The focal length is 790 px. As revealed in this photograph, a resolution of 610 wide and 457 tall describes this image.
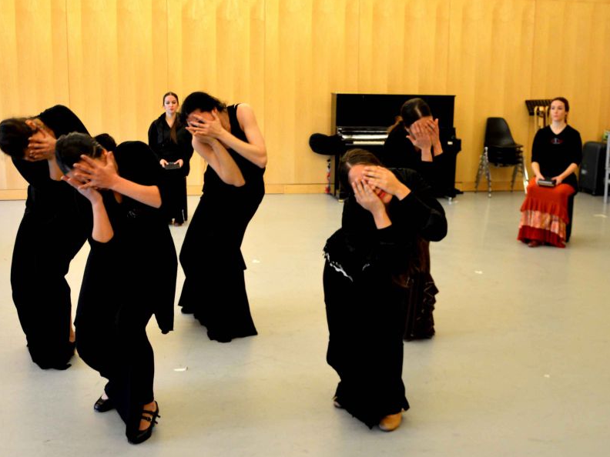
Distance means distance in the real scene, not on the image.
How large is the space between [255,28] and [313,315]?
601 centimetres

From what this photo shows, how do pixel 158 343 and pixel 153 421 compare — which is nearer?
pixel 153 421

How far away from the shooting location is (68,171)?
2969mm

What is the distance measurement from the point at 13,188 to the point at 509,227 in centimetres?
616

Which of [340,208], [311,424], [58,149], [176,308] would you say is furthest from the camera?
[340,208]

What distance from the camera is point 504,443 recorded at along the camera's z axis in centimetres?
334

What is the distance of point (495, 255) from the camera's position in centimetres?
696

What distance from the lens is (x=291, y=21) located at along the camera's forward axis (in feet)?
33.6

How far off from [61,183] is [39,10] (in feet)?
21.8

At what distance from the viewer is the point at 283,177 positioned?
419 inches

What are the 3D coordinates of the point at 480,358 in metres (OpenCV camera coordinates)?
(0.97, 0.72, 4.36)

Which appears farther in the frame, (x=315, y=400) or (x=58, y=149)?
(x=315, y=400)

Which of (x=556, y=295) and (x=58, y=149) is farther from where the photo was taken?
(x=556, y=295)

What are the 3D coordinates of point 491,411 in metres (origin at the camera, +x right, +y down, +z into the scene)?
(0.86, 0.85, 3.66)

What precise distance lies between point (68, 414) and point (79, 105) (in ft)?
23.3

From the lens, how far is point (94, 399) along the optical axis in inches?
147

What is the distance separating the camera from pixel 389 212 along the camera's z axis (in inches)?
123

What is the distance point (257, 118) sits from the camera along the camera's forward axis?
10365 mm

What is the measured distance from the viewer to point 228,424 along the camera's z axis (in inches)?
137

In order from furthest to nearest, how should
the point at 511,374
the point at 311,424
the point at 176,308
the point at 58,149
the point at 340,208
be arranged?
the point at 340,208 > the point at 176,308 > the point at 511,374 > the point at 311,424 > the point at 58,149

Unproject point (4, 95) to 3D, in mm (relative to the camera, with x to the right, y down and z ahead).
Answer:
(-3761, -1661, 9806)

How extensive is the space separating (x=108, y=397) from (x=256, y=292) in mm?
2182

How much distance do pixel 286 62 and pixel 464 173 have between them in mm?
2943
